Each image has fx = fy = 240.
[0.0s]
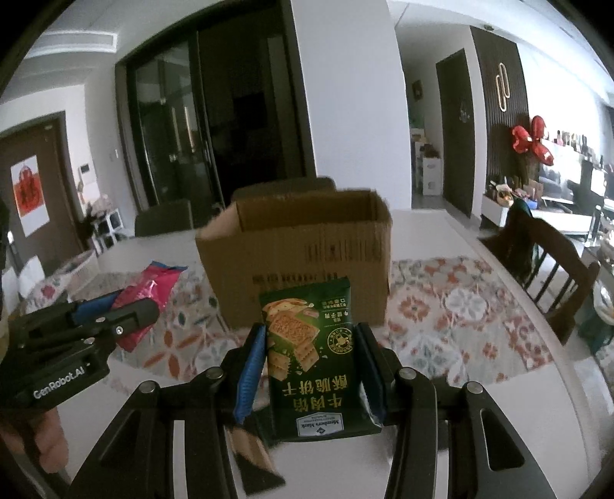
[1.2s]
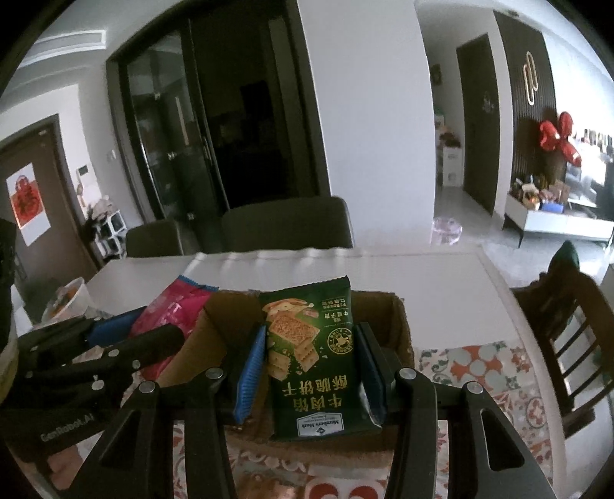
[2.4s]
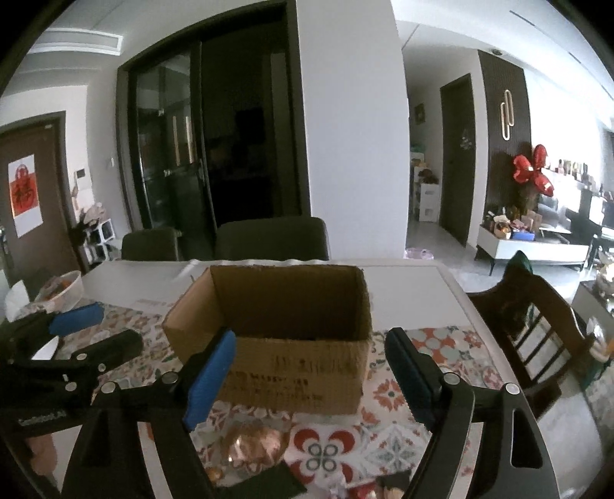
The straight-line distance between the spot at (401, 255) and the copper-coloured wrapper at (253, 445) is 145.4 cm.
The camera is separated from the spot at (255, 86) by 122.8 cm.
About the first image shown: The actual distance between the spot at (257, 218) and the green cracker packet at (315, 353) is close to 32.0 cm.
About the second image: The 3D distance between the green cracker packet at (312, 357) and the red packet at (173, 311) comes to 9.1 cm.
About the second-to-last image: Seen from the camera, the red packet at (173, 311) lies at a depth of 12.9 cm.
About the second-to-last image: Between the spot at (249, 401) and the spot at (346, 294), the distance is 7.6 cm.
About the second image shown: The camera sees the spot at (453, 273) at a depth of 43.0 cm.
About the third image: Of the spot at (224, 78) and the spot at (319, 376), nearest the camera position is the spot at (319, 376).
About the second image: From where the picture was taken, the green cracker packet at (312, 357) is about 10.5 cm away.
